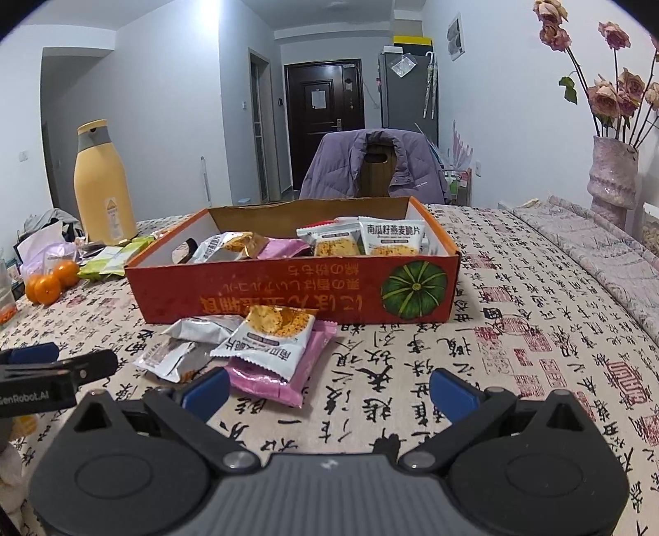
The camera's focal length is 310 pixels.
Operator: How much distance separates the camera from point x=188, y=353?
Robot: 23 cm
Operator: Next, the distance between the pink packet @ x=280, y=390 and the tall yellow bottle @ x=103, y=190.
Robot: 65 cm
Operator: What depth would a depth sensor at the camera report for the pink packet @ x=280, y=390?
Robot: 19 cm
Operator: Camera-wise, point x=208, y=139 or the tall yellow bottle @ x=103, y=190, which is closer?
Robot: The tall yellow bottle @ x=103, y=190
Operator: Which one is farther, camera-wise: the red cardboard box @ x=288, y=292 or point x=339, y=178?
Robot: Point x=339, y=178
